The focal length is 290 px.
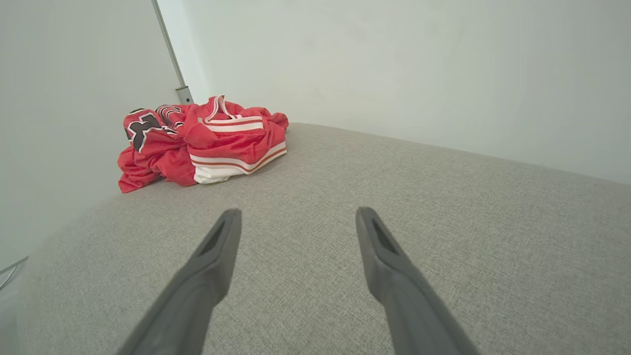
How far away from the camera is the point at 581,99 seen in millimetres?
395

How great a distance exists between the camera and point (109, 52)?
863mm

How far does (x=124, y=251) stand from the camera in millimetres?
286

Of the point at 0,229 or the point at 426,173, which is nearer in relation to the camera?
the point at 426,173

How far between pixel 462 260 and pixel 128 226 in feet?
1.15

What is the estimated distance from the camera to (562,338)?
0.14 m

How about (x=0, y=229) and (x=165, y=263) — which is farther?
(x=0, y=229)

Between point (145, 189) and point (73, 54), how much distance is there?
0.68m

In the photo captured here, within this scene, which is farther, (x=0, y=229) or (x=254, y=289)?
(x=0, y=229)

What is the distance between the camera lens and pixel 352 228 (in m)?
0.24

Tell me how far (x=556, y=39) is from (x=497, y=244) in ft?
1.16

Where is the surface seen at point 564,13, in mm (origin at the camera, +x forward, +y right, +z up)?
(379, 319, 211)

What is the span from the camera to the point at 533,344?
0.457 feet

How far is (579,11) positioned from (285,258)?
470mm

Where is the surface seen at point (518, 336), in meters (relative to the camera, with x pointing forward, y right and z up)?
(0.144, 0.110, -0.085)

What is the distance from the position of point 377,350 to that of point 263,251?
123mm

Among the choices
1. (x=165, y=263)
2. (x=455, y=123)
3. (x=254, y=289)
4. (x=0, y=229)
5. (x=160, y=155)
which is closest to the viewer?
(x=254, y=289)

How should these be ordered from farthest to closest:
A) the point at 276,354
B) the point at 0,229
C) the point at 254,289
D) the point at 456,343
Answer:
the point at 0,229 → the point at 254,289 → the point at 276,354 → the point at 456,343

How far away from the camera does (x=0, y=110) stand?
2.289ft

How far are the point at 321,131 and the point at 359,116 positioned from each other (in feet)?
0.61

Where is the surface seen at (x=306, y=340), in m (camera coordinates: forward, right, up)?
(0.164, -0.006, -0.099)

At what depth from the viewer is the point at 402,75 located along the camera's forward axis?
0.56m

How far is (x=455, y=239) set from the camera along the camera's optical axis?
0.21 meters
